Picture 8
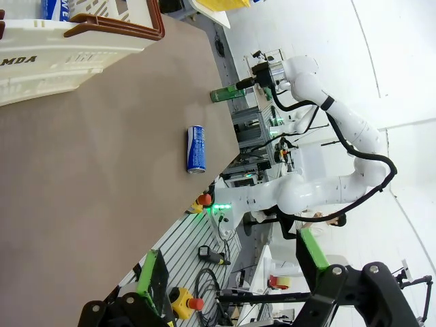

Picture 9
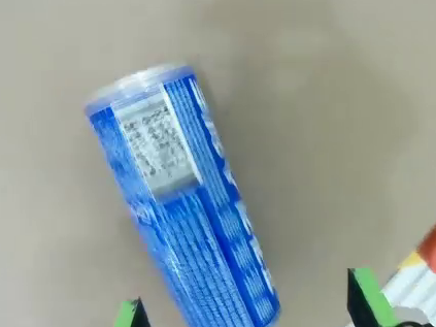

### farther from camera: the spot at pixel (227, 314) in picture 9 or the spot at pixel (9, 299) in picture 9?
spot at pixel (9, 299) in picture 9

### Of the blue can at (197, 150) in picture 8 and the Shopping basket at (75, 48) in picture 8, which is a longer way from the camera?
blue can

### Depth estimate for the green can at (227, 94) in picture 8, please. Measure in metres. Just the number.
0.9

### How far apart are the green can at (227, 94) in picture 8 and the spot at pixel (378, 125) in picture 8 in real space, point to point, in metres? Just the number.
3.8

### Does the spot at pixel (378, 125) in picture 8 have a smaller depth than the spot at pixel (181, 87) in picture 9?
nope

